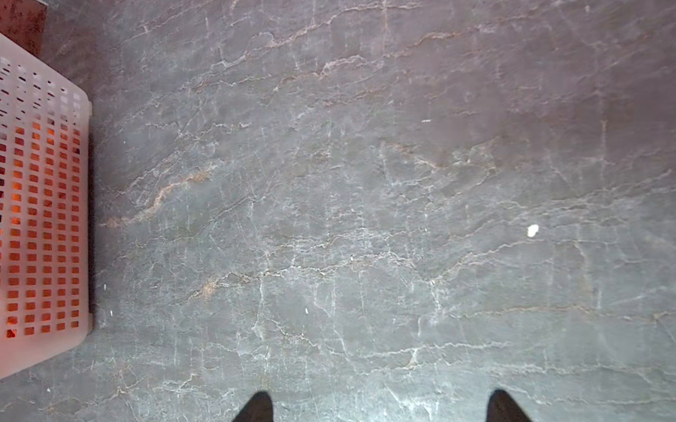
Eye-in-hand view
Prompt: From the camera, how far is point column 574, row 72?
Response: Roughly 20.0 centimetres from the viewpoint.

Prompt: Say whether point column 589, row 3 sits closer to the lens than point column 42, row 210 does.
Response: Yes.

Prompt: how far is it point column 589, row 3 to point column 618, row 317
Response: About 17.2 centimetres, straight-line.

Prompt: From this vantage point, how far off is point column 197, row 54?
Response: About 38.1 centimetres from the camera.

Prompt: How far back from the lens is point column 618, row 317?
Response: Depth: 17.7 centimetres.

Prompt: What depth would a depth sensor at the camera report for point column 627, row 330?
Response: Its depth is about 17.5 centimetres.

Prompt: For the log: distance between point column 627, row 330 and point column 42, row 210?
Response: It comes to 49.4 centimetres.

